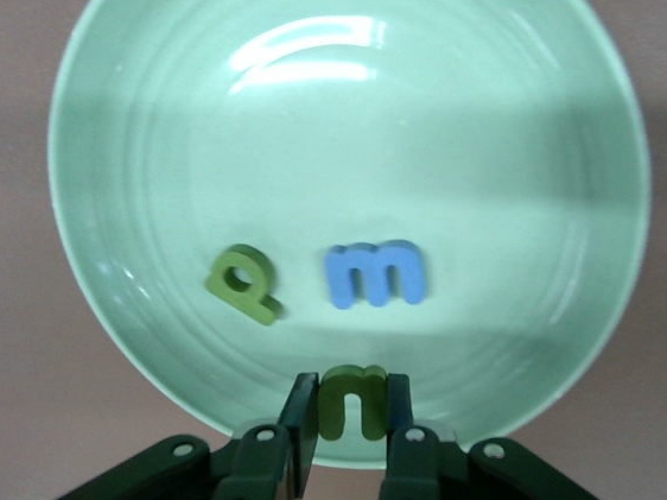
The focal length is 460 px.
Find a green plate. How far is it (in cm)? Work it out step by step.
Location: (293, 107)
Edges: (54, 199), (648, 199)
Span in pixels = 648 - 54 = 594 px
Actual span ≈ 19.6 cm
Depth = focal length * actual span / span in pixels = 460 * 19.6 / 594 = 15.2 cm
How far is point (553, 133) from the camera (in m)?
0.15
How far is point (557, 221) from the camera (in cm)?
16.0
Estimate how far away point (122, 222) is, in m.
0.18
